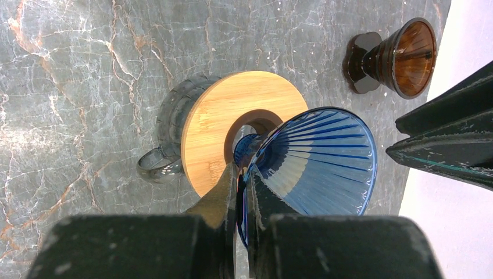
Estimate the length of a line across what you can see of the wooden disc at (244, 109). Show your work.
Real size ≈ 10.3 cm
Edges: (182, 161), (283, 78)
Apparent size = √((283 - 182)² + (161 - 78)²) = 131 px
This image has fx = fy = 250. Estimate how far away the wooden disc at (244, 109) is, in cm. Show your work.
Distance from the camera = focal length · real size / apparent size = 250 · 10.3 / 131 = 19.7 cm
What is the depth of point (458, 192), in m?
0.495
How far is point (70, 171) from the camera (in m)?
0.235
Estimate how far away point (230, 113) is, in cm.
18.7
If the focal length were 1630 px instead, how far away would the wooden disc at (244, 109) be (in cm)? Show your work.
Distance from the camera = focal length · real size / apparent size = 1630 · 10.3 / 131 = 128.2 cm
